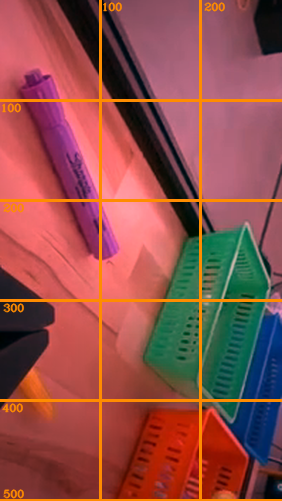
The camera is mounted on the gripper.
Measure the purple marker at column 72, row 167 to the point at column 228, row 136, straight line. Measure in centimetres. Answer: 248.3
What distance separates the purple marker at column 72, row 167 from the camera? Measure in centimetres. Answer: 27.0
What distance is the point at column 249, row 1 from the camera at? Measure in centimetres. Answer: 278.4
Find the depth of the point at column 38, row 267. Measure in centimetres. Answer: 26.8
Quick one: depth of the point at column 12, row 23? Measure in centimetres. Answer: 24.3
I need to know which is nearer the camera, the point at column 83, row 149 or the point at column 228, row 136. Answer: point at column 83, row 149
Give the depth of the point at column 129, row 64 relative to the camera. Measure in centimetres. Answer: 30.9
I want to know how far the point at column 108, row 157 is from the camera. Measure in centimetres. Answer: 32.2
